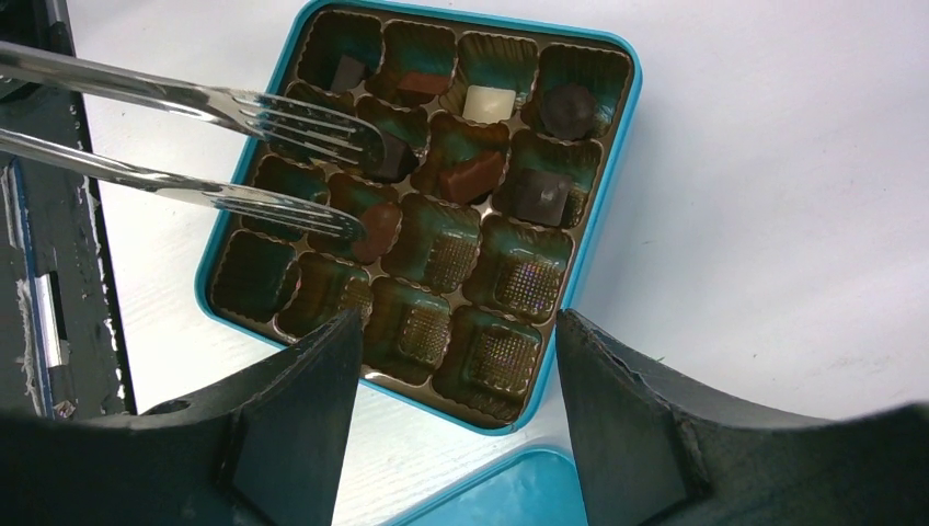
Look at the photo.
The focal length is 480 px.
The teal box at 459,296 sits 0.066 m from the gripper's fingertips.
